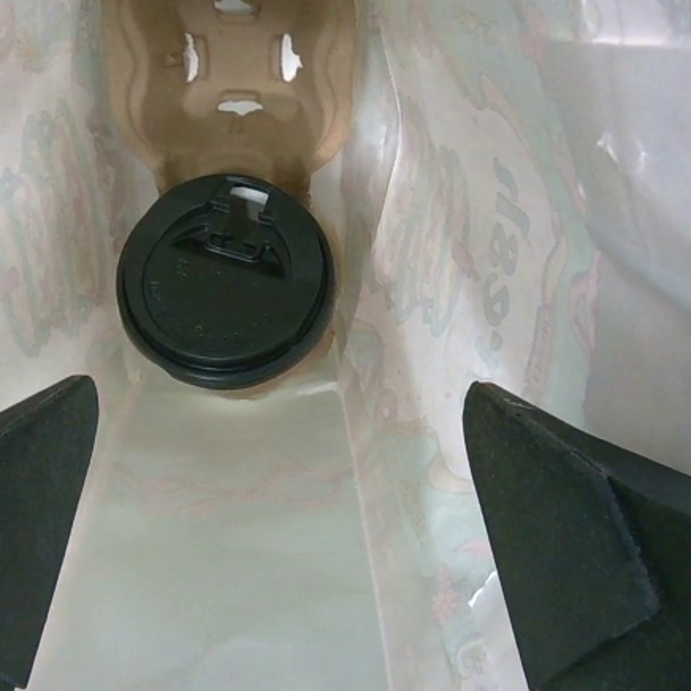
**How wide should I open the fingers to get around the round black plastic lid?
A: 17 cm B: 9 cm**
B: 9 cm

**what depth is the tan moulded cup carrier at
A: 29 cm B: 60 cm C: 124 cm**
A: 29 cm

